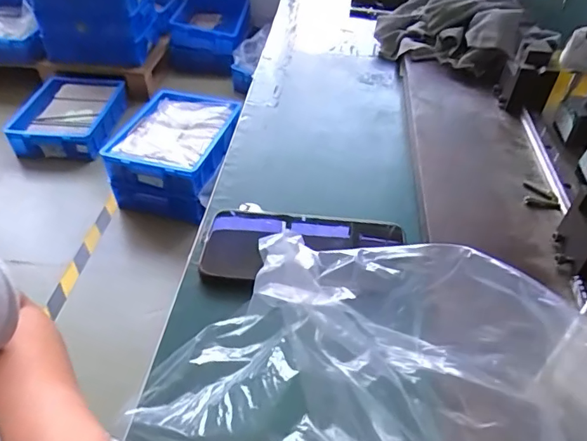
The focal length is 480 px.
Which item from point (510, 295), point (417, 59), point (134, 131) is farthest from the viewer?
point (134, 131)

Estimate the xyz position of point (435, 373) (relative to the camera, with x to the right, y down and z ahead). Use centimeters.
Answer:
(7.1, 7.7, 24.3)

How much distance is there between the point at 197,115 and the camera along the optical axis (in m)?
1.64

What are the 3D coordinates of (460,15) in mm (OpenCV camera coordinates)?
(207, -254, 600)

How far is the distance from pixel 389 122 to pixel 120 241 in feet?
3.79

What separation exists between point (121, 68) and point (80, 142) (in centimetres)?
46.3

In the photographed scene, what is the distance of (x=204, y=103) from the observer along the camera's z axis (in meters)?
1.66

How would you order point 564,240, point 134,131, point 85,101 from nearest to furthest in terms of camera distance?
point 564,240, point 134,131, point 85,101

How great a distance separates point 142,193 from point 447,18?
3.611 ft

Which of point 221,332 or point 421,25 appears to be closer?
point 221,332

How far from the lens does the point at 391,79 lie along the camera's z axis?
63.1 centimetres

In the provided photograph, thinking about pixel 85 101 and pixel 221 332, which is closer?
pixel 221 332

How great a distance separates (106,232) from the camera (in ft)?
4.87

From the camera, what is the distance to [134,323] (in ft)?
3.92

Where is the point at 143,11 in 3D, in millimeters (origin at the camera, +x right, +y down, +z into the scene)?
(-643, -895, 2072)

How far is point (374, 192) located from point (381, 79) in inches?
9.02

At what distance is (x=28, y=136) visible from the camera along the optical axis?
1733 millimetres

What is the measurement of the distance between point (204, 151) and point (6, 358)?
1207mm

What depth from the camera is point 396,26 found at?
0.69m

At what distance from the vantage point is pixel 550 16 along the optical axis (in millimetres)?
585

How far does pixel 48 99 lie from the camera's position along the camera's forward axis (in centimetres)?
194.8

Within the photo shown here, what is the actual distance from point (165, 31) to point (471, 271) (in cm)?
235.9

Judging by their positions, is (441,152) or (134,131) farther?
(134,131)
